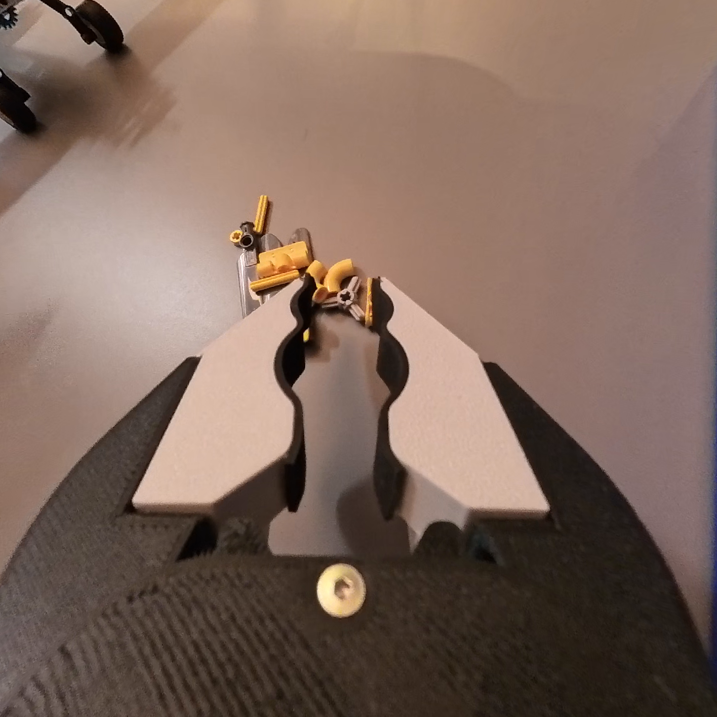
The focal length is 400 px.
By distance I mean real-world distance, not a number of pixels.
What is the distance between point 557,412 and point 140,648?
0.469 feet

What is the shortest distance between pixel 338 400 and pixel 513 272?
0.303 ft

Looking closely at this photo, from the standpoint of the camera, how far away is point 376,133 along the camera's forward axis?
0.207 metres

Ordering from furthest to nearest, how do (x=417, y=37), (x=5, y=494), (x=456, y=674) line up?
(x=417, y=37) > (x=5, y=494) > (x=456, y=674)

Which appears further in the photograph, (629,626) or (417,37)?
(417,37)

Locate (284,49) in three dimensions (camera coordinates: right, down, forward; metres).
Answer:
(-0.050, -0.208, 0.243)

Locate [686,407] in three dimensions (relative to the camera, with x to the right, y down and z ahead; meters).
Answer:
(0.114, 0.016, 0.146)

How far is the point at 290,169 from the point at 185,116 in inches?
3.68

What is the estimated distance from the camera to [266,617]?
5.1cm

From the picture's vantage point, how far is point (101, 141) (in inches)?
9.50

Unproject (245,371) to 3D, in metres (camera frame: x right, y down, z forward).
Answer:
(-0.026, 0.002, 0.090)

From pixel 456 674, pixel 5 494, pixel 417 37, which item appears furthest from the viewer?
pixel 417 37

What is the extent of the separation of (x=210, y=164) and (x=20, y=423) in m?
0.165

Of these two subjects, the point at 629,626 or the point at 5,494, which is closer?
the point at 629,626

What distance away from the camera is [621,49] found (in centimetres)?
19.9

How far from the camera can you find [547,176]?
18.3 centimetres

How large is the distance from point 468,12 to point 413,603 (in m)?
0.308

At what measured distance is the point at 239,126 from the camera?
226mm

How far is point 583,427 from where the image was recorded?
149 mm

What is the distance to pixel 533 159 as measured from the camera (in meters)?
0.187

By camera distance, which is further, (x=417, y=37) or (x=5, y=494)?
(x=417, y=37)

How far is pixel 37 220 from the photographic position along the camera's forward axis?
0.226 m

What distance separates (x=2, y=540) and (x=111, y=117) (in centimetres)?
25.3
